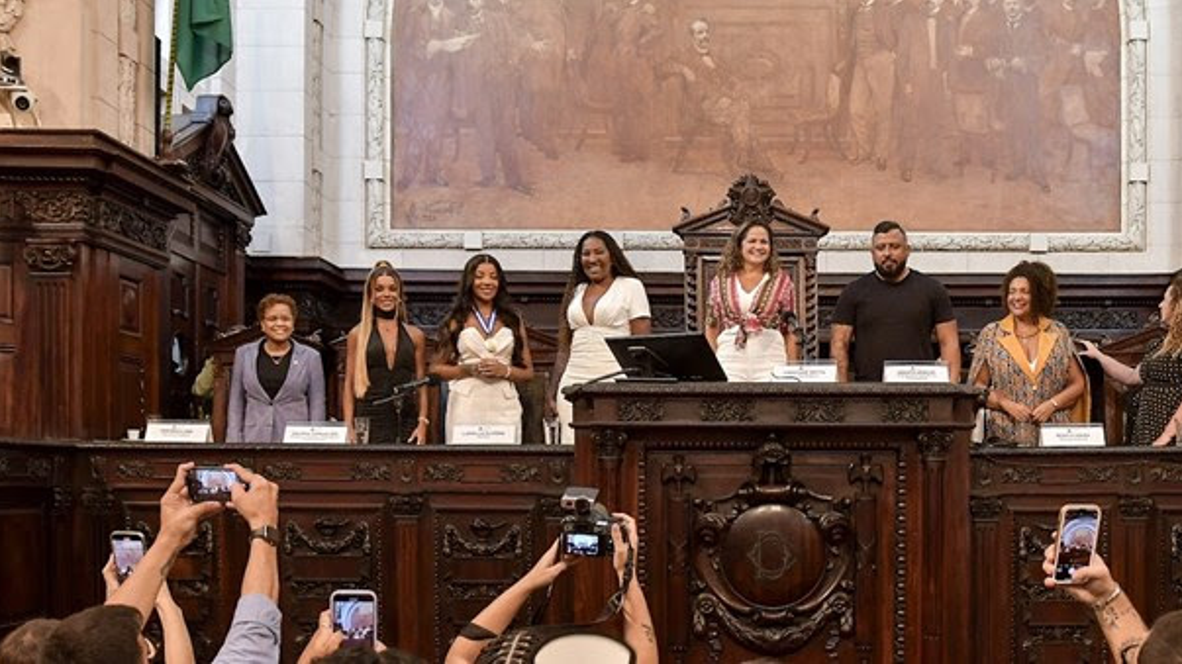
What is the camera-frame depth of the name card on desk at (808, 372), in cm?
839.1
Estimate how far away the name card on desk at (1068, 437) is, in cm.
908.6
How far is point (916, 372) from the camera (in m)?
8.328
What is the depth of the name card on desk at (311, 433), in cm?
913.3
